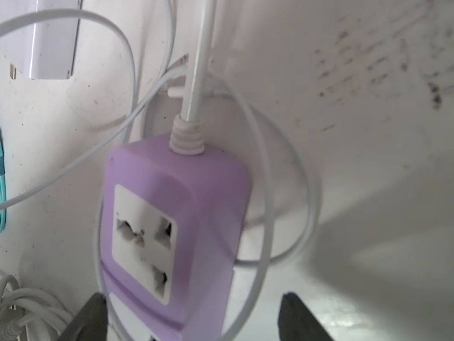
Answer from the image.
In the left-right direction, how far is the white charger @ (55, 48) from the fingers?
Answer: Just about 7.9 centimeters left.
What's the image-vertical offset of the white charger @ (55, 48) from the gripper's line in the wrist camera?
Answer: Moving 5.5 centimeters up aligns it.
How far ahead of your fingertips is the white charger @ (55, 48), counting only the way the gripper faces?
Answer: Looks like 11.5 centimeters.
